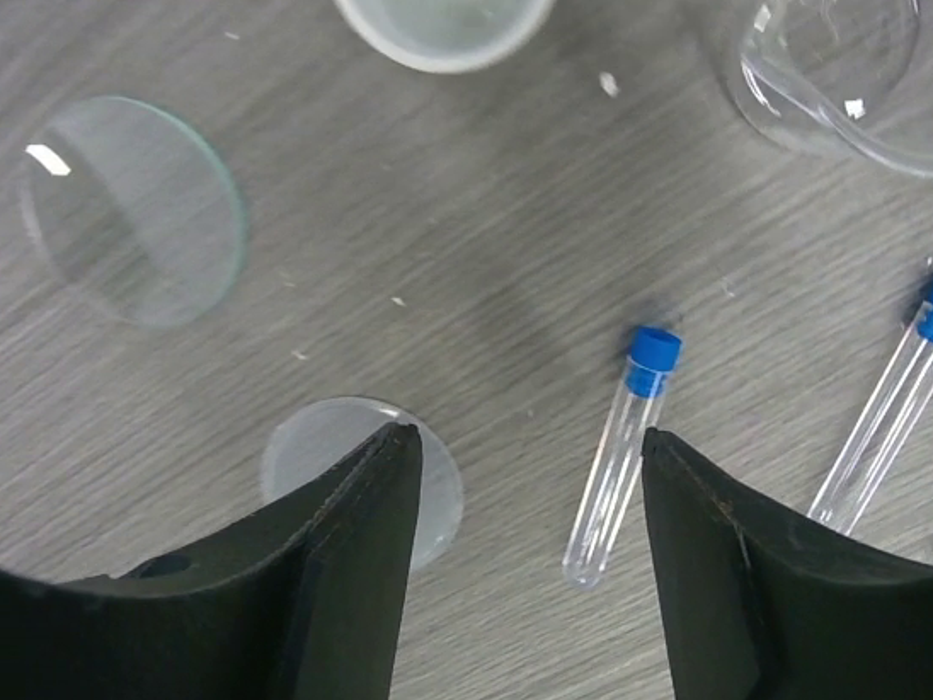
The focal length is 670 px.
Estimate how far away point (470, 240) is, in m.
0.182
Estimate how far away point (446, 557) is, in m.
0.215
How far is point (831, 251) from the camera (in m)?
0.177
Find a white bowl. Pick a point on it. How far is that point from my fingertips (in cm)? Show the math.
Where the fingertips would meet: at (529, 445), depth ≈ 14.9 cm
White bowl: at (443, 11), depth ≈ 15.1 cm
Forward = object depth − fingertip depth = 15.1 − 14.9 = 0.2 cm
Right of the fingertips ≈ -2.0 cm
Down from the fingertips ≈ -9.8 cm
Straight-line distance = √(forward² + right² + down²) = √(0.2² + (-2.0)² + (-9.8)²) = 10.0 cm
